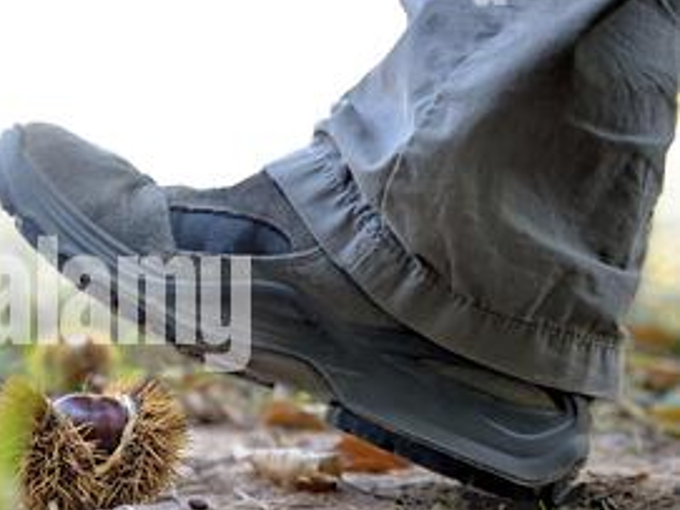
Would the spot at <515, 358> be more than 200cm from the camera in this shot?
nope
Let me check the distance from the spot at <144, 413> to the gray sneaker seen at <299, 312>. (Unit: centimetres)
Estimated: 10.1cm.
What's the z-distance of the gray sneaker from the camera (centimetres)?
97.3cm.
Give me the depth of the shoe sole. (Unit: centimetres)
The shoe sole sits about 96.6cm away.
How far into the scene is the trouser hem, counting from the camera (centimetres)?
The depth is 93.7cm.
